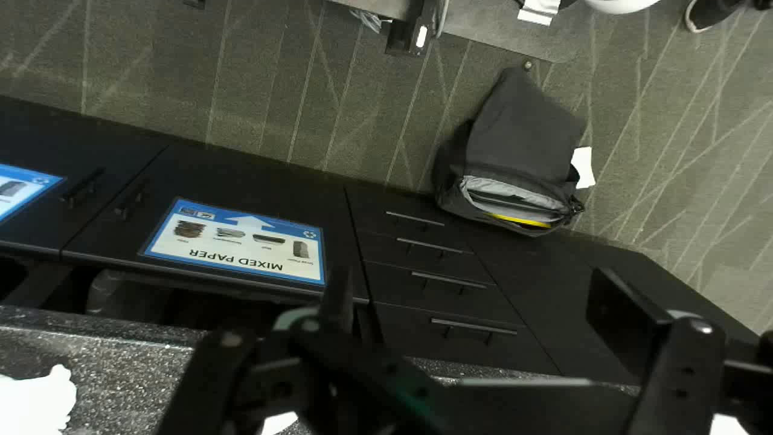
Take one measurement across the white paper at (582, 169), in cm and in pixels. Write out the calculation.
Physical size ≈ 12.9 cm
Edge pixels: (580, 147), (585, 187)
Size in pixels = sqrt((585 - 580)^2 + (187 - 147)^2) = 40 px
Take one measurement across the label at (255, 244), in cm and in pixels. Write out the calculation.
Physical size ≈ 28.0 cm
Edge pixels: (160, 226), (323, 257)
Size in pixels = sqrt((323 - 160)^2 + (257 - 226)^2) = 166 px
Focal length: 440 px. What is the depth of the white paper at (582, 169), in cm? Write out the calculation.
Distance from the camera = focal length * physical size / size in pixels = 440 * 12.9 / 40 = 141.9 cm
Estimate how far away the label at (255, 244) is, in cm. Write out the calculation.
Distance from the camera = focal length * physical size / size in pixels = 440 * 28.0 / 166 = 74.2 cm
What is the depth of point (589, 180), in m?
1.415
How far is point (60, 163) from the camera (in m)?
0.844
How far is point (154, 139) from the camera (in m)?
1.120
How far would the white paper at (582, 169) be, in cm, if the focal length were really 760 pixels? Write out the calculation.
Distance from the camera = focal length * physical size / size in pixels = 760 * 12.9 / 40 = 245.1 cm
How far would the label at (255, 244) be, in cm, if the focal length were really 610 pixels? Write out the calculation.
Distance from the camera = focal length * physical size / size in pixels = 610 * 28.0 / 166 = 102.9 cm
